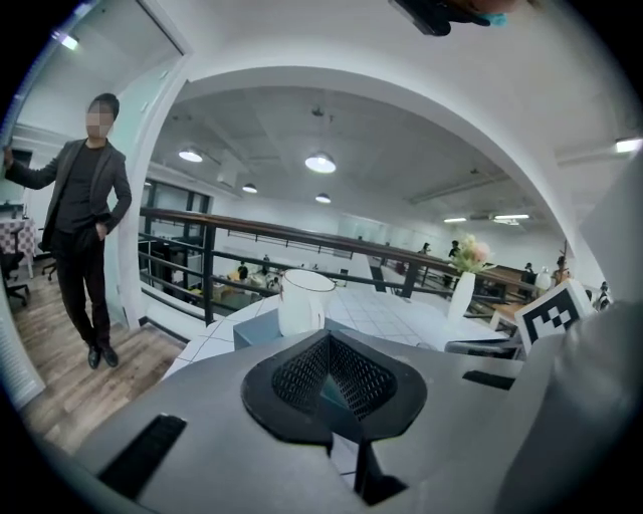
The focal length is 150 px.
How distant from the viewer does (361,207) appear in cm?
603.5

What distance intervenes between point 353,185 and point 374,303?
5.834 meters

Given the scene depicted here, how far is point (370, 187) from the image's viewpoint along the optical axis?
218.11 inches

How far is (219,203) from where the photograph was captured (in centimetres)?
531.8

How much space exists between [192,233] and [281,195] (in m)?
3.683

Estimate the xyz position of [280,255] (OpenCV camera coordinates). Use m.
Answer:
(-1.894, -0.055, 6.257)

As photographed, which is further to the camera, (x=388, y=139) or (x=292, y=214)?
(x=292, y=214)

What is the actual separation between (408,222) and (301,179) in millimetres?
4832

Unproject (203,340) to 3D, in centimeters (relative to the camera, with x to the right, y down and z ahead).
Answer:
(-22.4, 15.4, 21.4)

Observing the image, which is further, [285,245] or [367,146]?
[285,245]

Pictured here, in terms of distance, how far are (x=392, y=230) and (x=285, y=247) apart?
4714mm

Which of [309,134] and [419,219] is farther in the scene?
[419,219]

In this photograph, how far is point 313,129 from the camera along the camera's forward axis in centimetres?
283.3

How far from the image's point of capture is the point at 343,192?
5722mm

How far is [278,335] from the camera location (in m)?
0.207

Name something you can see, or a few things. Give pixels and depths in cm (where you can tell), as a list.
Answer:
- person [88, 222]
- cup [302, 302]: 18.0 cm
- tray [256, 326]: 21.4 cm

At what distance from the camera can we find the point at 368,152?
11.344 ft

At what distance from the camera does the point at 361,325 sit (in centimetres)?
40.1
